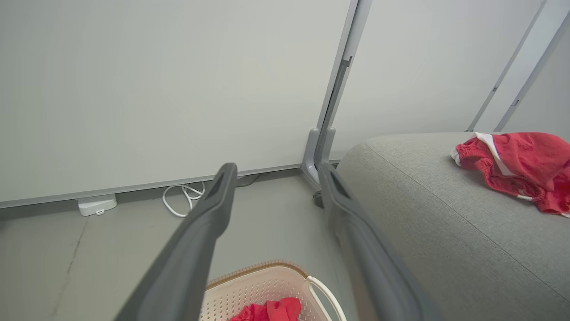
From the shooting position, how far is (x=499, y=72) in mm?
1165

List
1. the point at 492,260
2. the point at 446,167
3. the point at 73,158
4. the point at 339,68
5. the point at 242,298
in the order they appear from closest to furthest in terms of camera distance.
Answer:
the point at 492,260
the point at 242,298
the point at 446,167
the point at 73,158
the point at 339,68

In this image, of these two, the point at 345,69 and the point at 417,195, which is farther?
the point at 345,69

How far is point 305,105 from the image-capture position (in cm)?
76.2

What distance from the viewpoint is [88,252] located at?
0.532m

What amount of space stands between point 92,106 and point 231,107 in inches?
13.13

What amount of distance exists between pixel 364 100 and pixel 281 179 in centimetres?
46.4

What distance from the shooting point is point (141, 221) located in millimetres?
639

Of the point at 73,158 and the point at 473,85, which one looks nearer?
the point at 73,158

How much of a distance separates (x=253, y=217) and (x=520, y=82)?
154.9cm

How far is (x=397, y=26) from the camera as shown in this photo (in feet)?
2.415

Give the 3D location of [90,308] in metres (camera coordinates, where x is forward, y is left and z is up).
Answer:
(0.434, 0.413, -0.326)

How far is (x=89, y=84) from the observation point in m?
0.476

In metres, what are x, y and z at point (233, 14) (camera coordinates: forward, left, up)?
(0.525, 0.126, 0.341)

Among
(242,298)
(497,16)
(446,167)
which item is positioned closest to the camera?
(242,298)

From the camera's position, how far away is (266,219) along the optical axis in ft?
2.389

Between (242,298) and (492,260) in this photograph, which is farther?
(242,298)

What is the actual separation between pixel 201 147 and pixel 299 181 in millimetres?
434

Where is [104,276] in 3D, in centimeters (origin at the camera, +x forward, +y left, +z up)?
(49.3, 42.4, -28.8)

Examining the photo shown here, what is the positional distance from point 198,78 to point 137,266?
0.499 m

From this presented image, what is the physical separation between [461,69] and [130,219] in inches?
58.27

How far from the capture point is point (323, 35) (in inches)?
25.60

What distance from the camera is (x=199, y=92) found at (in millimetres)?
589
